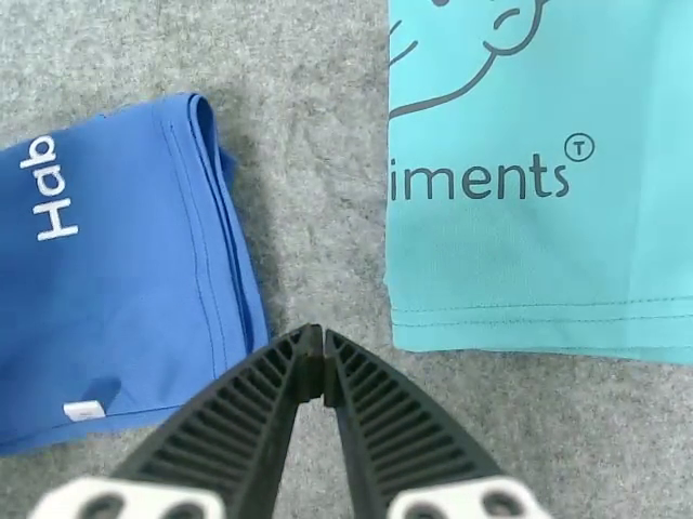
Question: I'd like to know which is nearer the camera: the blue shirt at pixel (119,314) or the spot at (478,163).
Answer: The spot at (478,163)

